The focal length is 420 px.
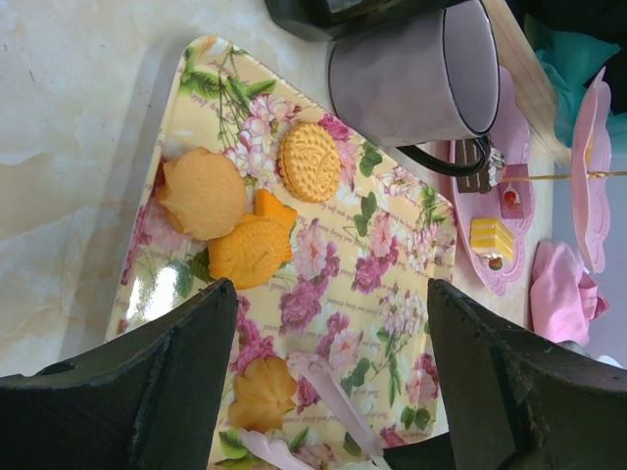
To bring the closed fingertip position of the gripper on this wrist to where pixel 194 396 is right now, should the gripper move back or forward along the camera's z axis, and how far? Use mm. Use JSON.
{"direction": "back", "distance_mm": 44}

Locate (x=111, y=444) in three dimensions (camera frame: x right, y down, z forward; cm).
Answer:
(-3.2, 3.3, 6.7)

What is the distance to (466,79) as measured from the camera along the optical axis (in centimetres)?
28.8

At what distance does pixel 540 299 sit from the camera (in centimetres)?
60.7

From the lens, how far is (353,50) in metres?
0.267

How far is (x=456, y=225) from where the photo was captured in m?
0.395

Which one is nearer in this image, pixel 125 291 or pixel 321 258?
pixel 125 291

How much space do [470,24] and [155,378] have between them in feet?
0.926

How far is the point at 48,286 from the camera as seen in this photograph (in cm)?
16.4

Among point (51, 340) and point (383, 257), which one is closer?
point (51, 340)

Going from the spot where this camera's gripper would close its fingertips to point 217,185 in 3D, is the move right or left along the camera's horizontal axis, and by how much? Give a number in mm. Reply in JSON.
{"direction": "left", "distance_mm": 51}

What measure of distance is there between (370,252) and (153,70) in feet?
0.618

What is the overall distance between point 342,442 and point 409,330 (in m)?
0.111

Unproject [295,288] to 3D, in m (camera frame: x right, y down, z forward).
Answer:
(-0.011, 0.032, 0.256)

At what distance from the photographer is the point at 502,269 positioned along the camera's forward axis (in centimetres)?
49.3

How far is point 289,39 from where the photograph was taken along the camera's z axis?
0.259 meters

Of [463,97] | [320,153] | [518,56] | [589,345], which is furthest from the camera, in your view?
[589,345]

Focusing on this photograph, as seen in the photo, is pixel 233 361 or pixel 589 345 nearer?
pixel 233 361

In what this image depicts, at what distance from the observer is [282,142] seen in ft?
0.805

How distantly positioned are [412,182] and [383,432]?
0.202m

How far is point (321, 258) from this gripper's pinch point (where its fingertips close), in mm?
125

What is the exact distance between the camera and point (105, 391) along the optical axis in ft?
0.213

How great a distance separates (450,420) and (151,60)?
0.625 feet

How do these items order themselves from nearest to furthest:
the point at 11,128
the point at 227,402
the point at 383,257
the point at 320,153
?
the point at 11,128
the point at 227,402
the point at 320,153
the point at 383,257

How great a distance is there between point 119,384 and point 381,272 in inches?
10.59

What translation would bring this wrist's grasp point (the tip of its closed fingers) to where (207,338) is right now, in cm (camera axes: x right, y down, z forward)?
(-3.5, 0.8, -3.4)

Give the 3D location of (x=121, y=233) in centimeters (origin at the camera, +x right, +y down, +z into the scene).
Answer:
(-8.2, -0.1, 18.5)
